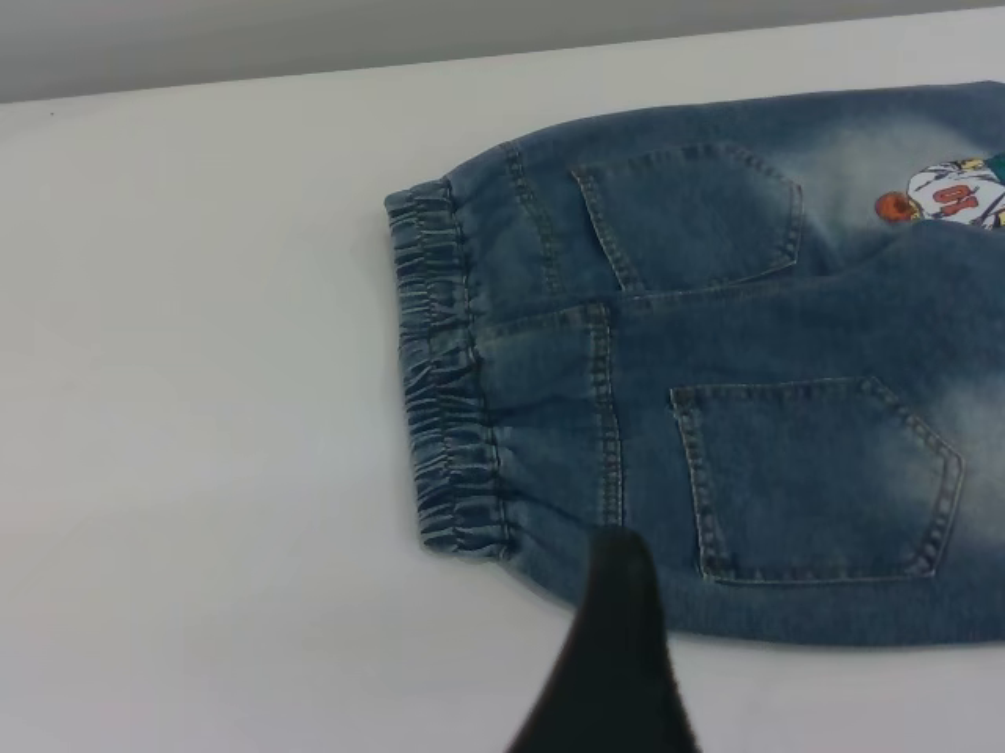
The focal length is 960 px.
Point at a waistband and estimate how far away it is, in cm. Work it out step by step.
Pixel: (456, 458)
Edges: (402, 375), (477, 366)
Span in pixels = √((477 - 402)² + (375 - 366)²) = 76 px
Physical span ≈ 4.1 cm
Distance = focal length × physical span / span in pixels = 960 × 4.1 / 76 = 51.8 cm
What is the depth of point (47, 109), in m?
0.671
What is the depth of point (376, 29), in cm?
71.6
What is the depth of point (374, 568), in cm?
47.1
